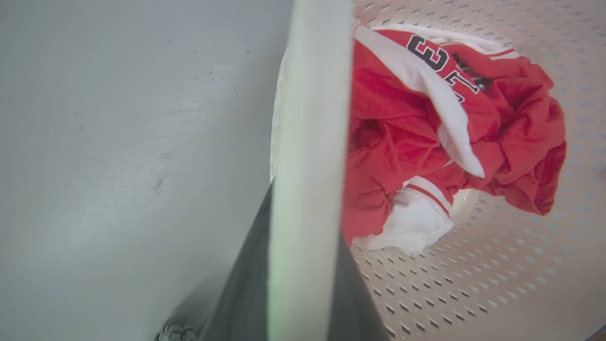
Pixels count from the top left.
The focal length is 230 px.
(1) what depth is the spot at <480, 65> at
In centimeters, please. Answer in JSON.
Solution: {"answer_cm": 18.5}
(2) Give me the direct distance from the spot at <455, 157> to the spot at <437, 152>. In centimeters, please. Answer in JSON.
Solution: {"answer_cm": 1.3}
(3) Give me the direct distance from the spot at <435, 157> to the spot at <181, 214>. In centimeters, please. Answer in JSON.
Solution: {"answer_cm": 20.9}
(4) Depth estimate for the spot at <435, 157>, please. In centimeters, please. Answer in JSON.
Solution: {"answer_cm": 17.5}
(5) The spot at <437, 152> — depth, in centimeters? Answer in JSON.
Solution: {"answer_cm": 17.5}
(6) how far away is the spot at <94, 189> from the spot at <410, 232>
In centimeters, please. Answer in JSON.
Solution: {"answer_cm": 25.9}
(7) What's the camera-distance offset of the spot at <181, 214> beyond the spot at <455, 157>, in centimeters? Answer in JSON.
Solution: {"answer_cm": 2.6}
